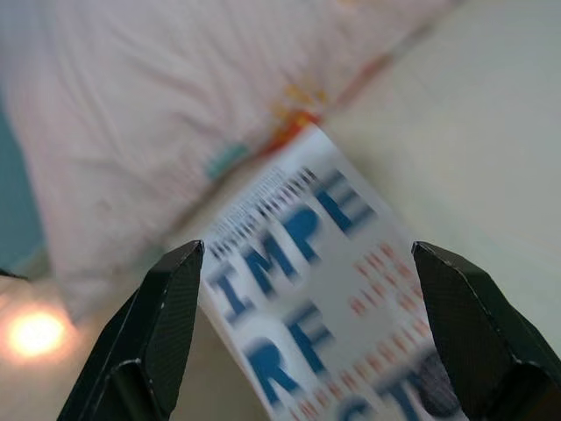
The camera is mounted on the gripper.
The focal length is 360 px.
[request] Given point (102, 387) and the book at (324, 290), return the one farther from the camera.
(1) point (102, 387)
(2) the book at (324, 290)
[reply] 2
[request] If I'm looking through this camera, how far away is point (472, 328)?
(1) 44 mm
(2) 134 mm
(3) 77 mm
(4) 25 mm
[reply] 3
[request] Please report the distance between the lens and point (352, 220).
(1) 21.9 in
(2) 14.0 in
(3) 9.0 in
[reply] 3
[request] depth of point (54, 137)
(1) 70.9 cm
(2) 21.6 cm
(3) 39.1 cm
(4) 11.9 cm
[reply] 2
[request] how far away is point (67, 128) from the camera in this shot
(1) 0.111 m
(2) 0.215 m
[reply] 2
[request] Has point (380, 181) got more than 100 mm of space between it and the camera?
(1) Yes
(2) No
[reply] 1
